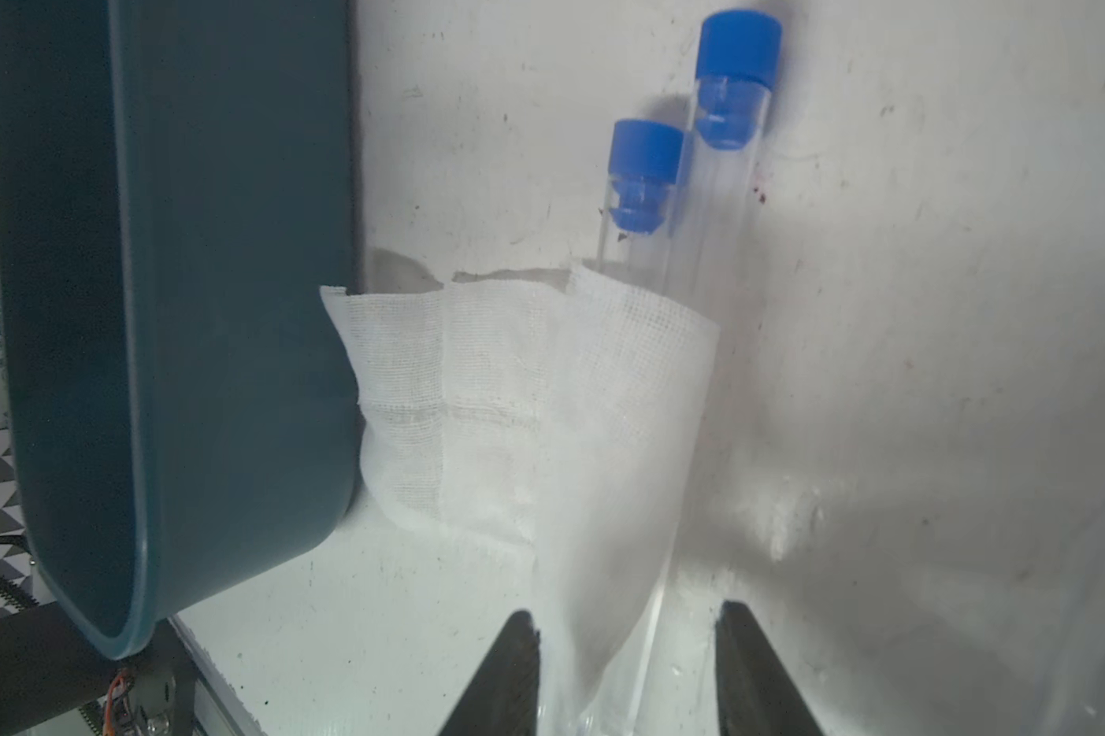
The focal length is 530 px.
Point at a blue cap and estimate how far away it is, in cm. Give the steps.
Pixel: (742, 35)
Opposite edges: (700, 40), (779, 52)
Size in the image = sqrt((779 - 700)^2 + (52 - 40)^2) = 80 px
True size: about 1.5 cm
Distance from the camera = focal length * true size / size in the image = 530 * 1.5 / 80 = 9.9 cm
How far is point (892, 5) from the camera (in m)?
0.09
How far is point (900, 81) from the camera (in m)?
0.09
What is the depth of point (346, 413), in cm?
17.9
